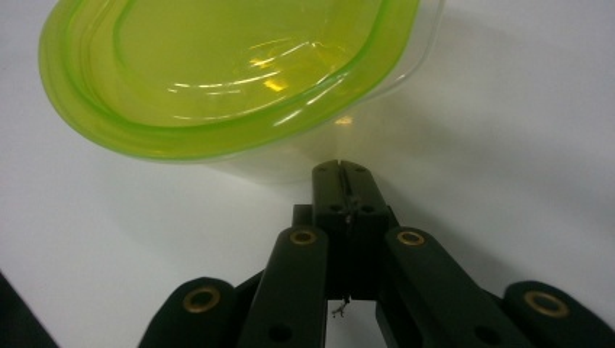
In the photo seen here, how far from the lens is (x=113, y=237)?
134mm

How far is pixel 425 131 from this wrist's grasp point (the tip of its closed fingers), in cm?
4.3

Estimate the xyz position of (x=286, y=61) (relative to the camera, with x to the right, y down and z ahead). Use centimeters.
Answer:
(-0.9, -4.7, 13.2)

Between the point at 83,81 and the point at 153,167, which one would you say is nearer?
the point at 153,167

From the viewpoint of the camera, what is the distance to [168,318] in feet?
0.173

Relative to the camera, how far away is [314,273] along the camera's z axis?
6.0 cm

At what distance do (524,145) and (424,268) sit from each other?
0.076 metres

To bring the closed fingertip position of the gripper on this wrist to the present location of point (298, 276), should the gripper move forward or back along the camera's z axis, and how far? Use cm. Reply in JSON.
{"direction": "back", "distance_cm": 5.3}

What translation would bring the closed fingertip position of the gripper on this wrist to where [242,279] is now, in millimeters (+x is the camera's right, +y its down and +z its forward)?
(-32, 32, 1)

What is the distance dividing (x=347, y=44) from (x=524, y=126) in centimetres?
7.2

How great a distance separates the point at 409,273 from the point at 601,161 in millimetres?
89

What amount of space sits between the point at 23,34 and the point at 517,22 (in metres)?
0.284

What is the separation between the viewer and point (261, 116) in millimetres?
113

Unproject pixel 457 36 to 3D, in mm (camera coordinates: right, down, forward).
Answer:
(63, -57, 130)

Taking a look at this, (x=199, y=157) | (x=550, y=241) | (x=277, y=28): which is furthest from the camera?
(x=277, y=28)

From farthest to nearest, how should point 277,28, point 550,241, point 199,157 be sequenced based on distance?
point 277,28, point 199,157, point 550,241

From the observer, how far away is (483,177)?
0.354 feet

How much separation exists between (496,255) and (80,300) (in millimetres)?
156

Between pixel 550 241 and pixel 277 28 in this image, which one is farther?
pixel 277 28

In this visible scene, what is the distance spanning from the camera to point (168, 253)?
125mm

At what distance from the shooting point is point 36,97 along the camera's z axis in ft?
0.588

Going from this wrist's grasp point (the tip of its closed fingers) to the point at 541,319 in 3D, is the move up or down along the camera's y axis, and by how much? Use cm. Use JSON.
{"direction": "down", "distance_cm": 1.8}

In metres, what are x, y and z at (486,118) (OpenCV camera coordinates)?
(0.066, -0.020, 0.115)

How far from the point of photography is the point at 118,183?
14.4 cm

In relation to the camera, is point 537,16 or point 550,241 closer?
point 550,241

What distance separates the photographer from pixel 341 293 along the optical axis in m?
0.078

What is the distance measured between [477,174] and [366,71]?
53 millimetres
